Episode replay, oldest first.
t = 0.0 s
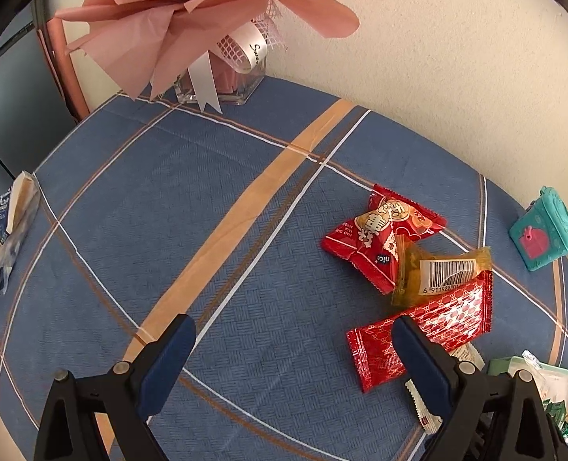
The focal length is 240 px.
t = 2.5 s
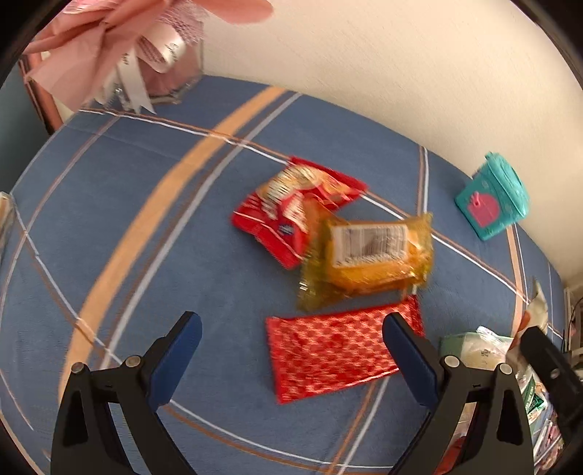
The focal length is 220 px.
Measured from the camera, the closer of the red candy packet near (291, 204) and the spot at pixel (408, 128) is the red candy packet near (291, 204).
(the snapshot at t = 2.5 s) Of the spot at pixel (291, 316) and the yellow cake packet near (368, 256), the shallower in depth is the yellow cake packet near (368, 256).
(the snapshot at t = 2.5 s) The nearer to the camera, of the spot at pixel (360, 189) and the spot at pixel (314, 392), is the spot at pixel (314, 392).
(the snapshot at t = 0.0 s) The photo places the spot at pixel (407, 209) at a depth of 164 mm.
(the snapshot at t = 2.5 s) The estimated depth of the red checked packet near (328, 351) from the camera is 137 mm.
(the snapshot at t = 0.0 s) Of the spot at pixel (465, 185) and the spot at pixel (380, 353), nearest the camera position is the spot at pixel (380, 353).
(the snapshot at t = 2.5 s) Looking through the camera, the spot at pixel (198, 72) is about 256 mm away.
